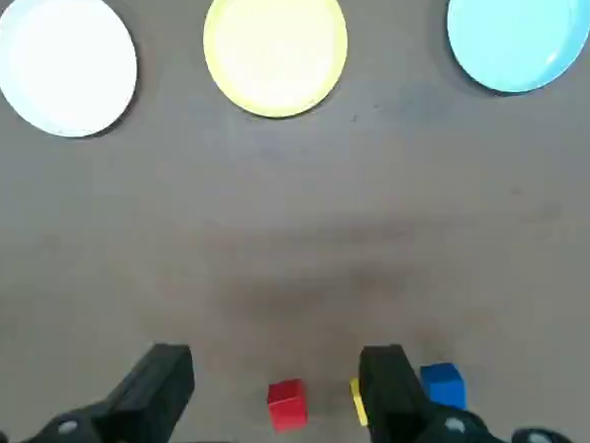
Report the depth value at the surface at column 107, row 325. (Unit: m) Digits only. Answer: 0.589
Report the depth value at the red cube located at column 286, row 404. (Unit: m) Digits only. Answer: 0.548
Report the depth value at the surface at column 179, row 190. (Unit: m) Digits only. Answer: 0.555
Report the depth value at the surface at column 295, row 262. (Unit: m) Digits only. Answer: 0.570
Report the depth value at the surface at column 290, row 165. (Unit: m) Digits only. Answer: 0.548
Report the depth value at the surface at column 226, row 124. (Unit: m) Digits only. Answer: 0.541
